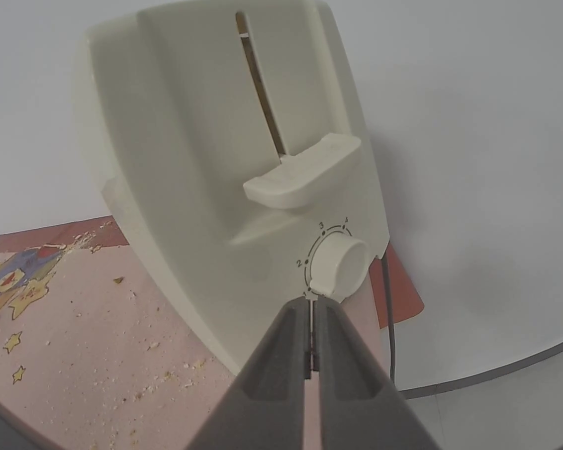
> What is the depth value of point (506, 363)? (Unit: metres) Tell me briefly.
The camera is separated from point (506, 363) by 0.529 metres.
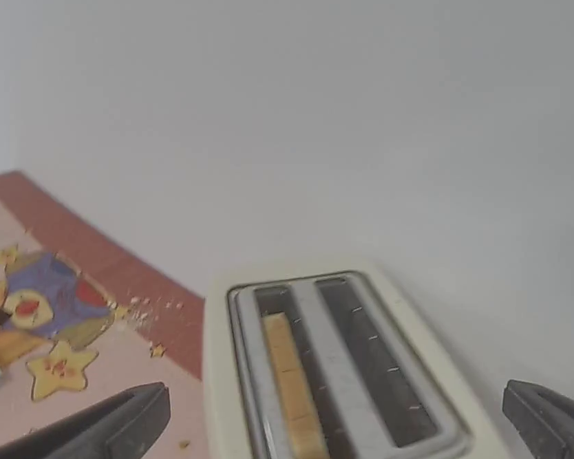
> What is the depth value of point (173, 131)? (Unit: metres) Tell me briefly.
The camera is separated from point (173, 131) by 0.381 metres.
